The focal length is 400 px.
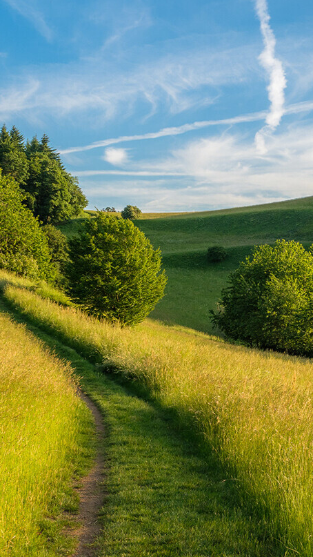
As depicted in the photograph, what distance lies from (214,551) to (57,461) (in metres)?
3.20

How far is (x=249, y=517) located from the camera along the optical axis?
17.3 feet

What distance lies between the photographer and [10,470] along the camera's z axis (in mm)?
5373

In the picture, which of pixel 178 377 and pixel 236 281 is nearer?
pixel 178 377

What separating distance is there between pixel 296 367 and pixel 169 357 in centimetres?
711

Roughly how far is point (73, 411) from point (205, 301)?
145 feet

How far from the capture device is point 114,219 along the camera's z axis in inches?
1105

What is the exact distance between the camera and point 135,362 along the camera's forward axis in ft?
45.4

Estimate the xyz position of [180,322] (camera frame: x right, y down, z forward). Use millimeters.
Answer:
(2610, 4899, 44024)

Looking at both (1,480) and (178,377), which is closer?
(1,480)

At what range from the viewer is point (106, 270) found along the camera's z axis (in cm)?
2553

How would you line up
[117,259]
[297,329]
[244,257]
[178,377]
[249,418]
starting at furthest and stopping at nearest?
[244,257], [297,329], [117,259], [178,377], [249,418]

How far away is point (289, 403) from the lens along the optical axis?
8.33 m

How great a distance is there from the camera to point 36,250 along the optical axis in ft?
127

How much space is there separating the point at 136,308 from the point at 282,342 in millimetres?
15717

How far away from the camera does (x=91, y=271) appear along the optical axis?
1030 inches

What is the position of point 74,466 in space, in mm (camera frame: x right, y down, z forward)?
(-1474, 3372, 6938)

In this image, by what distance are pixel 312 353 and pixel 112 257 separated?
21.8 metres

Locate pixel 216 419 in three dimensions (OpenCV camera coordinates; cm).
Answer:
(120, 283, 804)

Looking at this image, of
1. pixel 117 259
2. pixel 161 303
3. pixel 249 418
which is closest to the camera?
pixel 249 418

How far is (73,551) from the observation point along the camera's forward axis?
464 centimetres

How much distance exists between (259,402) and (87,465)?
3711mm

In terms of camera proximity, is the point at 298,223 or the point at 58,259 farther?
the point at 298,223
